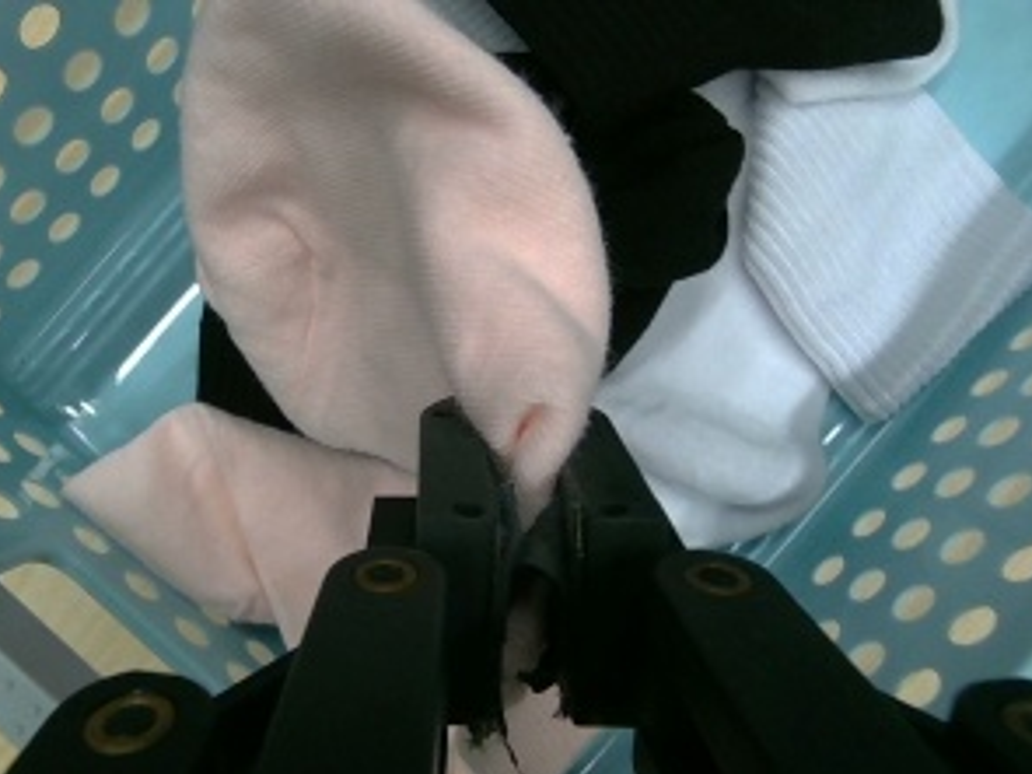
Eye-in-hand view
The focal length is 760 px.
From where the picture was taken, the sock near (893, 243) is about 197 mm away.
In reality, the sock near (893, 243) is 79 mm wide.
